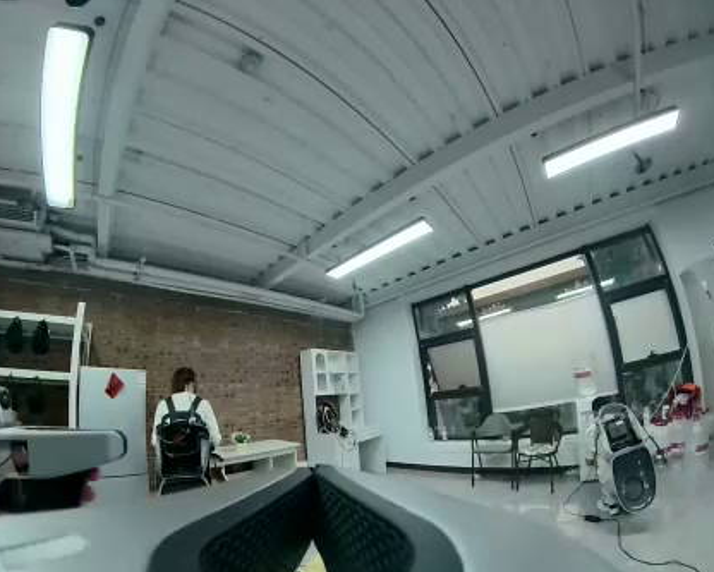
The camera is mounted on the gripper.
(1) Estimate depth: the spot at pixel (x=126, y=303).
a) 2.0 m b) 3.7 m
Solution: a
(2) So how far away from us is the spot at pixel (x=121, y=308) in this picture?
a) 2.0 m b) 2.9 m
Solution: a
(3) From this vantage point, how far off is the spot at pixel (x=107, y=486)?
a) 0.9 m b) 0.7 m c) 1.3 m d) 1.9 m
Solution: a
